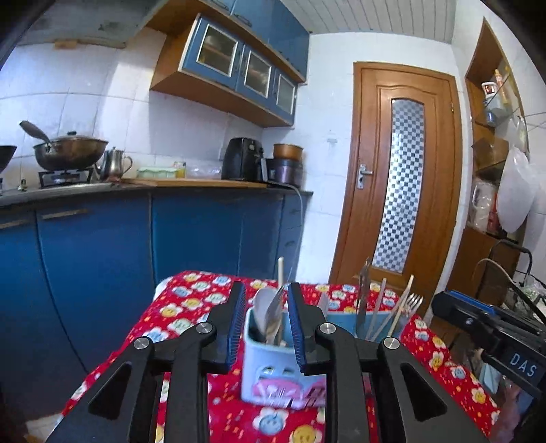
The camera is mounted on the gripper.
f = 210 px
In camera coordinates, the point at (x=99, y=204) has a depth of 432 millimetres.
Of the point at (x=334, y=67) and the point at (x=146, y=179), the lower depth value goes to the point at (x=146, y=179).
From where the picture was taken, the point at (x=299, y=134) is about 1572 millimetres away.
The point at (x=141, y=202) sits 550 millimetres from the camera.
Measured from the camera, the point at (x=310, y=167) is 1575 millimetres away.
The point at (x=131, y=274) has a depth from the camera of 565 millimetres.
Going straight from the point at (x=141, y=202) to the point at (x=310, y=167) covers 1319 millimetres.
